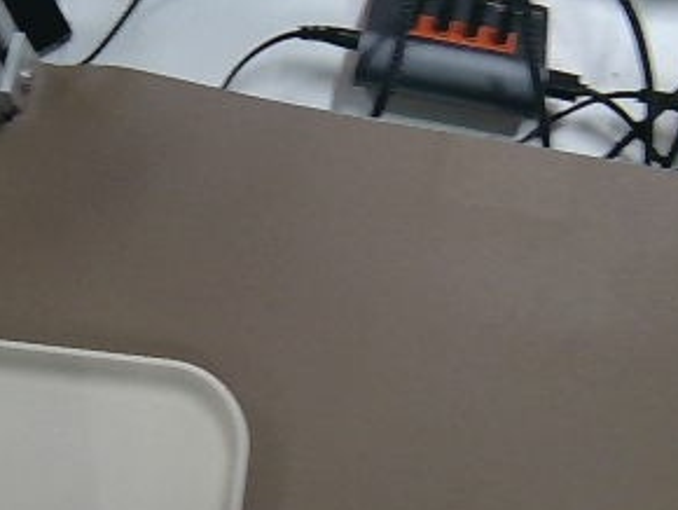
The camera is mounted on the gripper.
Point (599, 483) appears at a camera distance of 0.432 metres.
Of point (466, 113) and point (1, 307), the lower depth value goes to point (1, 307).
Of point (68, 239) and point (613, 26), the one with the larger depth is point (613, 26).
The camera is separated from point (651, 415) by 0.439 metres.
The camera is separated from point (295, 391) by 0.434 metres.
